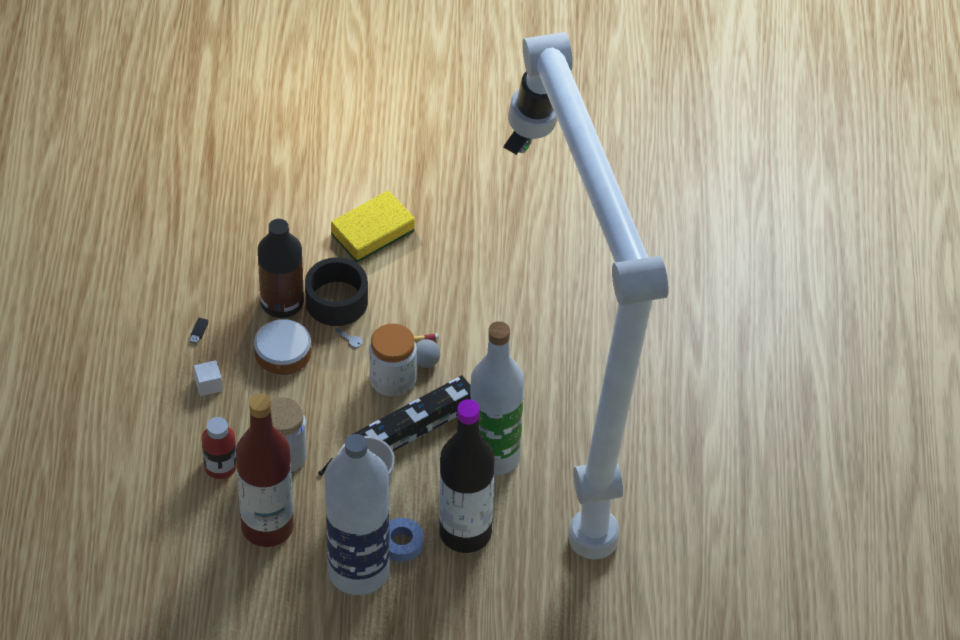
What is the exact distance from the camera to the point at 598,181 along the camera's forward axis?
13.878ft

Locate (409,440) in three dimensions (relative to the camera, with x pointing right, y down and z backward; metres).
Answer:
(-0.104, 0.177, -4.822)

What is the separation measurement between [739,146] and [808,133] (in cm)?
11.5

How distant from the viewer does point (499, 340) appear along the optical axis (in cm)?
457.3

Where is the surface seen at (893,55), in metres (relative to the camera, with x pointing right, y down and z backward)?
(0.670, -0.428, -5.313)

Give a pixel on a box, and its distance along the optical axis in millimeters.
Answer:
[420,415], 4803 millimeters

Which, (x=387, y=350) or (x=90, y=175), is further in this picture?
(x=90, y=175)

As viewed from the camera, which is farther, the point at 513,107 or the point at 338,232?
the point at 338,232

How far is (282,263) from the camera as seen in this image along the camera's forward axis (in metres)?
4.864

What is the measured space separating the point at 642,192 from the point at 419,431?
23.07 inches

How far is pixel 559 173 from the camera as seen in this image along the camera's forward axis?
202.68 inches

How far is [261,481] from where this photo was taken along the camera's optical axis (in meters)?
4.580

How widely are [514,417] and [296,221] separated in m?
0.587

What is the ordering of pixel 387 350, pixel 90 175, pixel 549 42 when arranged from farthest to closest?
1. pixel 90 175
2. pixel 387 350
3. pixel 549 42

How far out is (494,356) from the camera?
460.4cm

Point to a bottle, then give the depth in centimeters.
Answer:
(219, 449), 472.6 centimeters

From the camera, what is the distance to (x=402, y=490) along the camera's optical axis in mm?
4775

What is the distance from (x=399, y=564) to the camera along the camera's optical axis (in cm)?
469.6

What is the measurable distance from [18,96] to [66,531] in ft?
2.768
